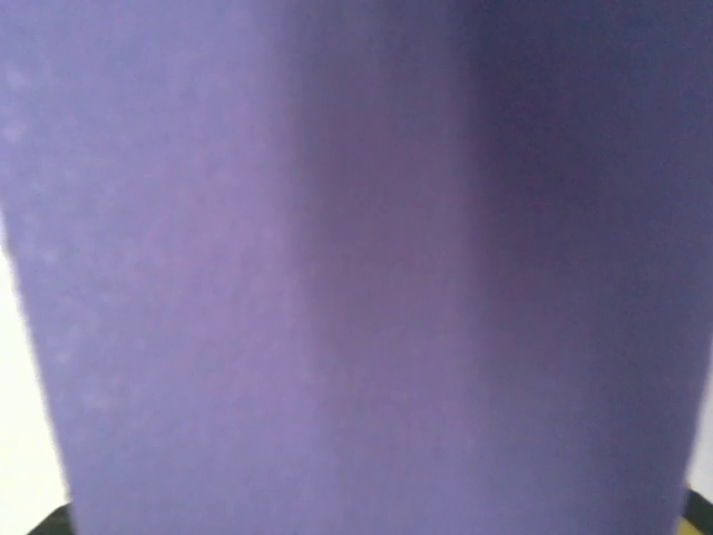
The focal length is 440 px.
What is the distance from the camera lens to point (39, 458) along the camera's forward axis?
15.1 cm

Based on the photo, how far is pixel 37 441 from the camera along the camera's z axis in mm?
149
